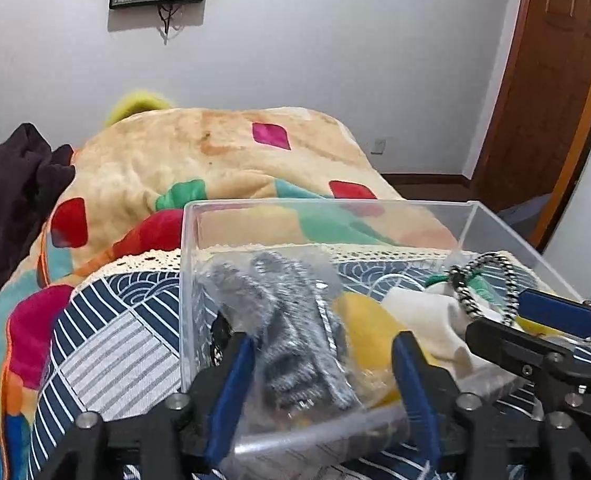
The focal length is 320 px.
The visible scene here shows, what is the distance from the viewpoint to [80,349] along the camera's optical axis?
0.578ft

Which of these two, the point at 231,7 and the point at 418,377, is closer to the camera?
the point at 418,377

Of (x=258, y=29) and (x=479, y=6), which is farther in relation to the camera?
(x=479, y=6)

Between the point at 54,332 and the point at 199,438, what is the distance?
0.701 ft

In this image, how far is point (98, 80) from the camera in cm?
107.2

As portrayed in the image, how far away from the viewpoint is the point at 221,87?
1.320 m

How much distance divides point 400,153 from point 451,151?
1.514 ft

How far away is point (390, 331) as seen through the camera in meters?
0.140

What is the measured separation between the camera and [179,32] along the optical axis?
109.6cm

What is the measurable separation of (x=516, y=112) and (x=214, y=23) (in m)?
1.852

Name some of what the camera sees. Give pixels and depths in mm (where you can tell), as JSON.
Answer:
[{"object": "clear bin", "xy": [324, 205]}, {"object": "bagged grey knit", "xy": [287, 329], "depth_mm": 112}]

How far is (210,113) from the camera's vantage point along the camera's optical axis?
69.5 cm

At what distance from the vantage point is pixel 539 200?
1390mm

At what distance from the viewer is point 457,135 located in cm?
195.9

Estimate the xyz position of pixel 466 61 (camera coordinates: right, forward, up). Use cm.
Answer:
(104.3, 160.5, 115.9)

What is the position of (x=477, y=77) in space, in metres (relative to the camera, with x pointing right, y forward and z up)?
(1.176, 1.706, 1.110)

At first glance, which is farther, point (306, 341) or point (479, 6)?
point (479, 6)

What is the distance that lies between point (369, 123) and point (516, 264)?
163.5 cm
